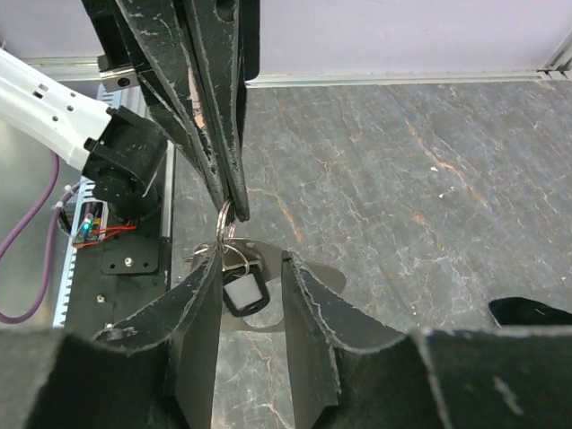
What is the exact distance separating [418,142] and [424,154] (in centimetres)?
2.5

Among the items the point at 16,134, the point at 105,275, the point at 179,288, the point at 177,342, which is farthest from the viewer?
the point at 16,134

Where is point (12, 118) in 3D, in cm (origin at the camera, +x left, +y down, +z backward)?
(26.4, -9.3, -35.2)

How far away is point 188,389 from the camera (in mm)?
72

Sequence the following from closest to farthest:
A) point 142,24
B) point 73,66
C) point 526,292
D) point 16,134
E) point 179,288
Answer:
1. point 179,288
2. point 142,24
3. point 526,292
4. point 16,134
5. point 73,66

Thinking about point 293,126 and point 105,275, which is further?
point 293,126

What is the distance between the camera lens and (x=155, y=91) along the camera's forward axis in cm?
17.1

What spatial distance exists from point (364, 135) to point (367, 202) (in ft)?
0.404

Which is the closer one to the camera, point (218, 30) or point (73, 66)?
point (218, 30)

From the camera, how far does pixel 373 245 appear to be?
515mm

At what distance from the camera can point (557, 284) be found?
0.513m

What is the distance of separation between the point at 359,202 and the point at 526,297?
0.233m

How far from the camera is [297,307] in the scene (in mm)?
97

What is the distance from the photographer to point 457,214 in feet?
1.817

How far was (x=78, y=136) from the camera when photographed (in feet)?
1.178

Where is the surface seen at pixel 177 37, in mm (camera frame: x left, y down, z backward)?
(39, -63, -135)

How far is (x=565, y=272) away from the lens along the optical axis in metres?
0.523

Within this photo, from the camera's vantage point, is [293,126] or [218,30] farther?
[293,126]

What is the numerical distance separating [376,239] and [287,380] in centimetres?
21.2

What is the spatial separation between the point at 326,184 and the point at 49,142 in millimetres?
349

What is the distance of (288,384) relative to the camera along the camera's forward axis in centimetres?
41.7

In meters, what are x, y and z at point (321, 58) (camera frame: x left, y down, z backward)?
(-0.064, -0.284, -0.713)
